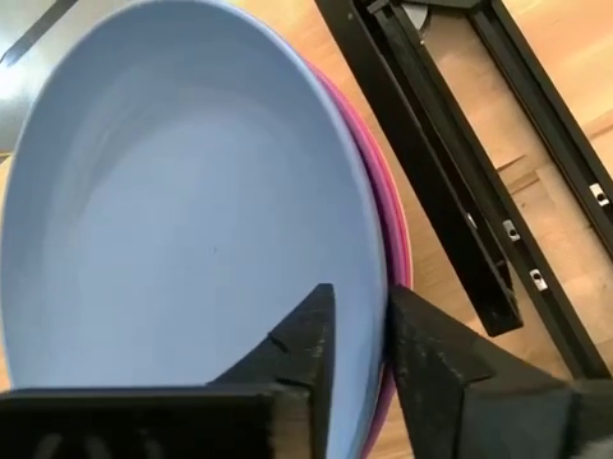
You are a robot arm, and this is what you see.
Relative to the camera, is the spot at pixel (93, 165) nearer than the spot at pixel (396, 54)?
yes

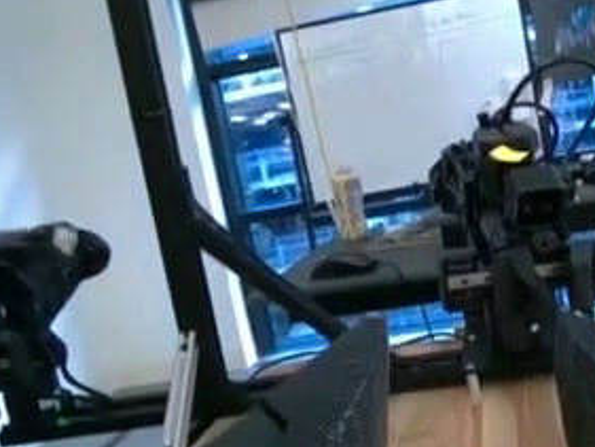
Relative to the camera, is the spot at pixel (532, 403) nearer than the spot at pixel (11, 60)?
yes

